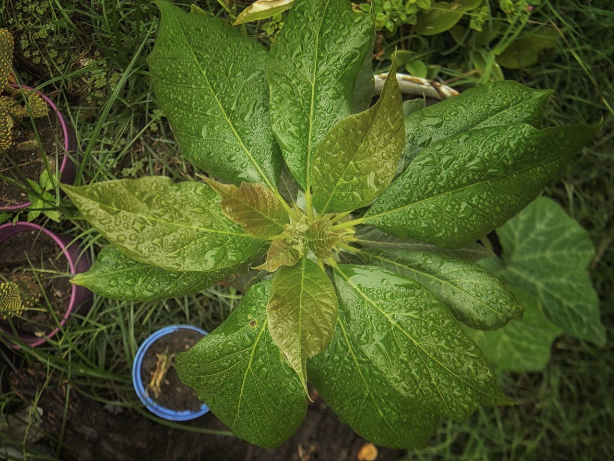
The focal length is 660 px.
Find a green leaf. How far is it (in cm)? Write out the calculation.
Pixel: (474, 182)
Edges: (365, 223), (596, 129)
Apparent size = sqrt((596 - 365)^2 + (223 - 129)^2) = 249 px
Real size ≈ 21.0 cm
Depth = focal length * real size / apparent size = 660 * 21.0 / 249 = 55.7 cm
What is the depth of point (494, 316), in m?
0.584
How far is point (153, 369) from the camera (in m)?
0.784
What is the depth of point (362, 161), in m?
0.528
